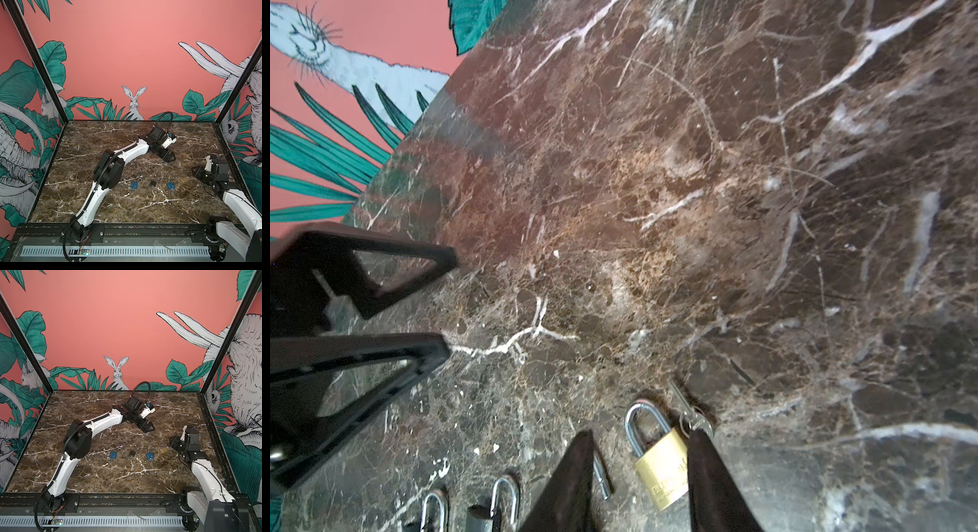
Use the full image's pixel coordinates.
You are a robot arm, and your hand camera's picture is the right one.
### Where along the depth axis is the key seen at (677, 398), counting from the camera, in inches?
6.8 in

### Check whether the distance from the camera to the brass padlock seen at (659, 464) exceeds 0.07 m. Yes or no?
Yes

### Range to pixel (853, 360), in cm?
13.0 cm

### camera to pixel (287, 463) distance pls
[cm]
12.5 cm

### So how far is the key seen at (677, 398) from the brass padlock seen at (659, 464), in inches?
1.4 in

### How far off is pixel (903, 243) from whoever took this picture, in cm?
12.7 cm

